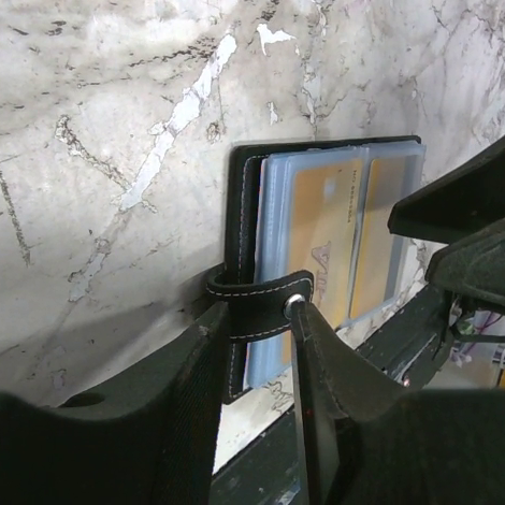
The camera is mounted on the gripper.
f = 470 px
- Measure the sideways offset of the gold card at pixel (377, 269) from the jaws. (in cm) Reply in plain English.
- The left-right offset of the gold card at pixel (377, 269) with respect to the end effector is 6.1 cm to the right.
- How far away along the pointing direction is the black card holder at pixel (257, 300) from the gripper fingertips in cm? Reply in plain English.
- Measured along the approach axis, the fingertips are short of the black card holder at pixel (257, 300) by 0.9 cm.
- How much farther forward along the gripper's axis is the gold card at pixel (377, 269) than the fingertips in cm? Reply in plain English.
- Only counting the approach direction, the gold card at pixel (377, 269) is forward of the fingertip plane by 7.8 cm.
